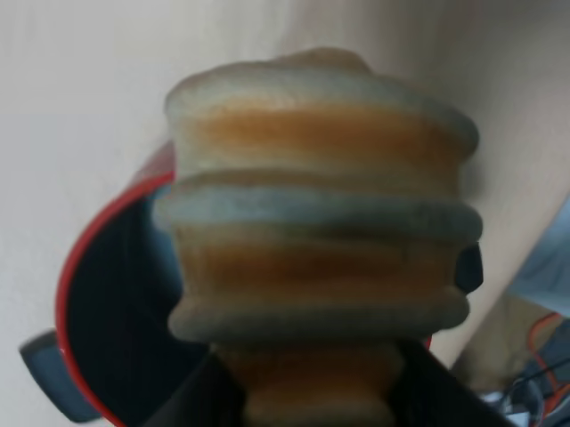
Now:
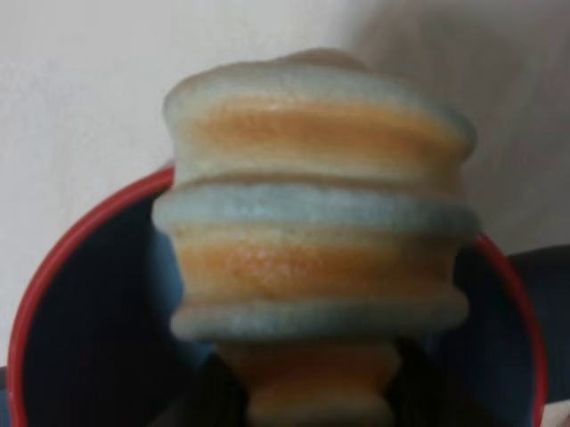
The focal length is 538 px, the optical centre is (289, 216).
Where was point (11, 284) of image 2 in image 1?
[40, 268]
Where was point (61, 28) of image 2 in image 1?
[46, 67]
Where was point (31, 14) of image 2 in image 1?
[20, 59]
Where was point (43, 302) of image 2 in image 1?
[73, 282]
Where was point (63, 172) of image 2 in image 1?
[67, 177]
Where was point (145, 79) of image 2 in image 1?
[119, 98]
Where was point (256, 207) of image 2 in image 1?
moved
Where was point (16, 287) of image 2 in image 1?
[45, 270]
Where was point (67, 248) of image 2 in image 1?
[84, 244]
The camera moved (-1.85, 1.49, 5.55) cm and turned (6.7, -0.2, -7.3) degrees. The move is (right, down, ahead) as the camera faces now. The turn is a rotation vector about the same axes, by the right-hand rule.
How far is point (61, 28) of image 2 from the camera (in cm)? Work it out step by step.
Match in image 1: (46, 67)
Lens distortion: small
Corrected for the turn = (46, 67) rotated by (-6.7, 0.2, 7.3) degrees = (71, 105)
Parallax in y = 105 − 28 = 77 px
Pixels from centre = 105 − 216 = -111 px
Depth = (focal length × move down − pixels from centre × move ahead) ÷ parallax = (538 × 1.49 − (-111) × 5.55) ÷ 77 = (801.62 − (-616.05)) ÷ 77 = 1417.67 ÷ 77 = 18.4 cm
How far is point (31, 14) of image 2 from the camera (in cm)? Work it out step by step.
Match in image 1: (20, 59)
Lens distortion: small
Corrected for the turn = (20, 59) rotated by (-6.7, 0.2, 7.3) degrees = (48, 94)
Parallax in y = 94 − 14 = 80 px
Pixels from centre = 94 − 216 = -122 px
Depth = (focal length × move down − pixels from centre × move ahead) ÷ parallax = (538 × 1.49 − (-122) × 5.55) ÷ 80 = (801.62 − (-677.1)) ÷ 80 = 1478.72 ÷ 80 = 18.5 cm
